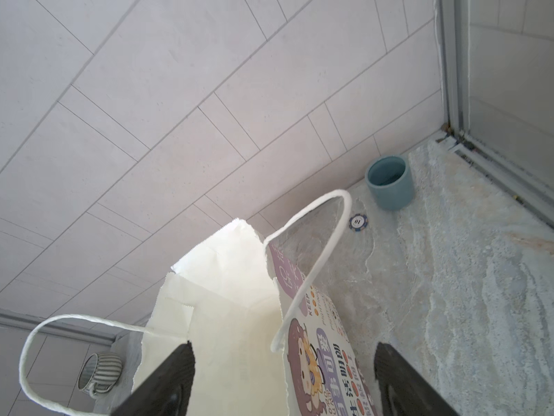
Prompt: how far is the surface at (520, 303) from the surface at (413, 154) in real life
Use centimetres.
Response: 31.0 centimetres

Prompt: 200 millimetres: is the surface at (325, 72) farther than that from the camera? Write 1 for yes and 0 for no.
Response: 1

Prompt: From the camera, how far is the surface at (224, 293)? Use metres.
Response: 0.346 metres

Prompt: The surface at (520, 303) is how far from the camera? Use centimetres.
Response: 28.5 centimetres

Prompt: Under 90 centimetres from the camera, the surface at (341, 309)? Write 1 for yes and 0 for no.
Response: 1

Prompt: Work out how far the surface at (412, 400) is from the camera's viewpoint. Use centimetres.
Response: 6.0 centimetres

